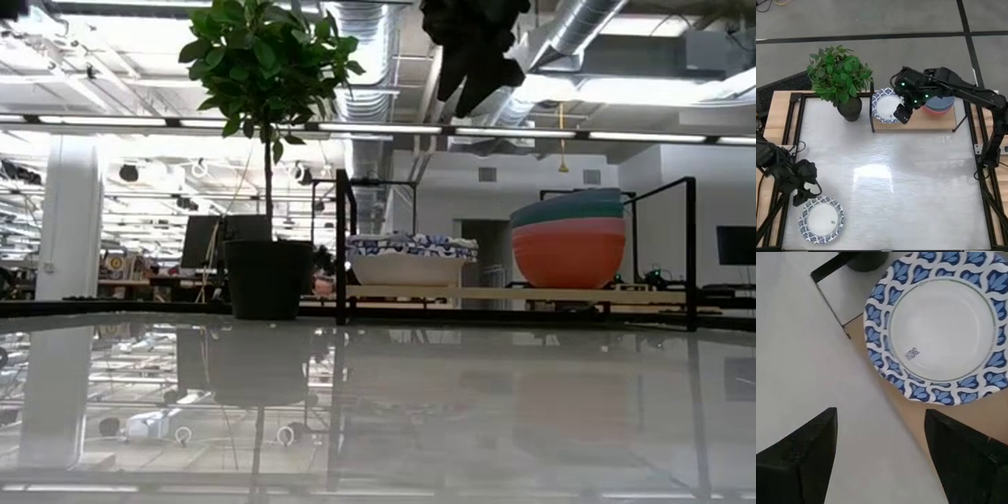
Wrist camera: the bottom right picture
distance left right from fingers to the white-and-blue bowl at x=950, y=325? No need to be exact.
Around 4 in to the right.
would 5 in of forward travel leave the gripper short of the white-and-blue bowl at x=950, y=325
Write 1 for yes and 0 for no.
1
